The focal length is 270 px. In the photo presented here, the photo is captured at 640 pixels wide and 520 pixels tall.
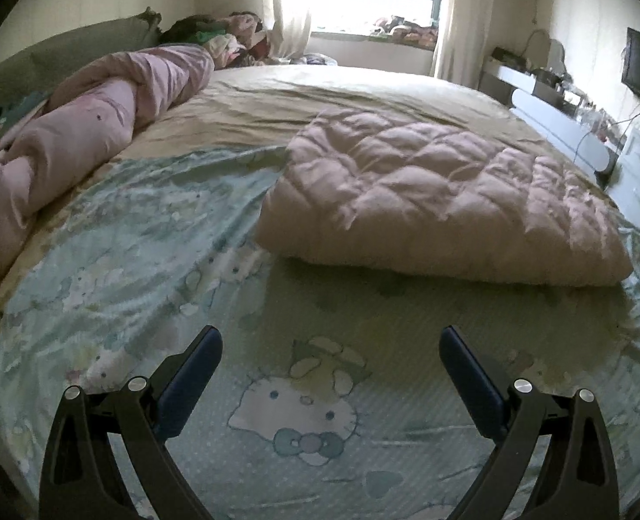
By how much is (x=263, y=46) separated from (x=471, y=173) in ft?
7.051

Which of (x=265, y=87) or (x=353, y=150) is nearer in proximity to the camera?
(x=353, y=150)

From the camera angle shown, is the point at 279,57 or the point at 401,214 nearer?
the point at 401,214

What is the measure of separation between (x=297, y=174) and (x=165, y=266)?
185 millimetres

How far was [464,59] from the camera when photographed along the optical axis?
1.689 m

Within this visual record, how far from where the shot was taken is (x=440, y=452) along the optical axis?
0.155 metres

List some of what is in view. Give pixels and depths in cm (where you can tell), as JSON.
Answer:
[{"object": "rolled pink duvet", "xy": [91, 136]}, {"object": "pale pink quilted cover", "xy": [442, 197], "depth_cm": 23.8}, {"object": "beige sheet", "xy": [329, 93], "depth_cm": 73.5}, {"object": "light green cartoon-print sheet", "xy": [156, 283], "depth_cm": 26.0}]

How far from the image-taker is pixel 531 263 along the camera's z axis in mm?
221

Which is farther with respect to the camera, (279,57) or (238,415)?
(279,57)

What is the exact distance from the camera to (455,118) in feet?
2.129

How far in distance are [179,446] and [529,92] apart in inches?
96.30

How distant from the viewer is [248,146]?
458mm

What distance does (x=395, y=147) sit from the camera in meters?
0.307

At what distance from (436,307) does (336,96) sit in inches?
28.55

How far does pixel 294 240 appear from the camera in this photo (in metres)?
0.245

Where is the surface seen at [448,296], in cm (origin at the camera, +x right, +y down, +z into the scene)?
(13.5, 3.9, 25.7)

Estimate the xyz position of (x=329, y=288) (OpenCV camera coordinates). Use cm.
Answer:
(0.9, 2.8, 26.5)

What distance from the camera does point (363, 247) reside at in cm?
23.4
